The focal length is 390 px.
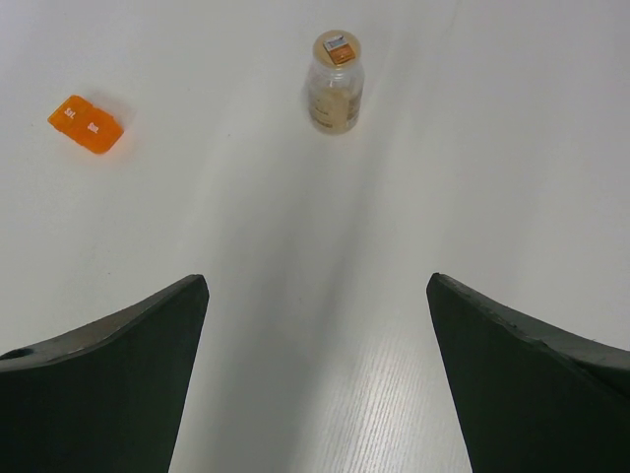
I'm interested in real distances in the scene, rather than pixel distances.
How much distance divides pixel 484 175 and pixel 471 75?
0.115 m

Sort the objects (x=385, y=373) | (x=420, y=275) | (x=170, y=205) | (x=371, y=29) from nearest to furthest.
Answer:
(x=385, y=373) → (x=420, y=275) → (x=170, y=205) → (x=371, y=29)

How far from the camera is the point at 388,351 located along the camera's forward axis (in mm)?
334

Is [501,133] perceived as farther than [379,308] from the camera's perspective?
Yes

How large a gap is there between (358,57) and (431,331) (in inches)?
9.36

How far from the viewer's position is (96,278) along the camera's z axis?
14.10 inches

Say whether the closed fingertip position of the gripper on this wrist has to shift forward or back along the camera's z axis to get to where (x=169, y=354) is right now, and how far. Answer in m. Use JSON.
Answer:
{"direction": "back", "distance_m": 0.036}

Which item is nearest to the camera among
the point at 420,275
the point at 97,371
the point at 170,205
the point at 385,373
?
the point at 97,371

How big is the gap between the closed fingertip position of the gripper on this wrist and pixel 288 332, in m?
0.204

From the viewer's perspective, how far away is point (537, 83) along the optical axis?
1.311 ft

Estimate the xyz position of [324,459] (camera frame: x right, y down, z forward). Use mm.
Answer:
(4, 181, 314)

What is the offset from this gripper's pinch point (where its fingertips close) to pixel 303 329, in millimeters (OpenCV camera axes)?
(-13, 63, 192)

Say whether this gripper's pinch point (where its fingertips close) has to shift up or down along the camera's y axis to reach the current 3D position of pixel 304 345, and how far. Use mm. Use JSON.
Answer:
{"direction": "down", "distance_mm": 76}

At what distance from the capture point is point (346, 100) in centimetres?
33.7

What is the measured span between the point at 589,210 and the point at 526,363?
1.172ft

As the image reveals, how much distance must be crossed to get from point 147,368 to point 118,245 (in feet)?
1.004

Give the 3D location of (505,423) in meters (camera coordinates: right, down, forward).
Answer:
(0.044, 0.043, 0.090)

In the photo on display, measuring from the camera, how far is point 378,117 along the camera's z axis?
0.394 meters

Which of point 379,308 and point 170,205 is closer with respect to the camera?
point 379,308

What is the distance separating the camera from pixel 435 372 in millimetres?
328

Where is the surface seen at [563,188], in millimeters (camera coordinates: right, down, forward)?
(236, -49, 369)

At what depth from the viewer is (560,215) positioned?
0.361 meters

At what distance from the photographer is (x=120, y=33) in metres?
0.430

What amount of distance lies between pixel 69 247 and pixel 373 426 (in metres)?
0.325

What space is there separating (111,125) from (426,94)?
32.1 cm

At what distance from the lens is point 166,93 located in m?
0.409

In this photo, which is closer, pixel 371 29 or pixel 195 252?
pixel 195 252
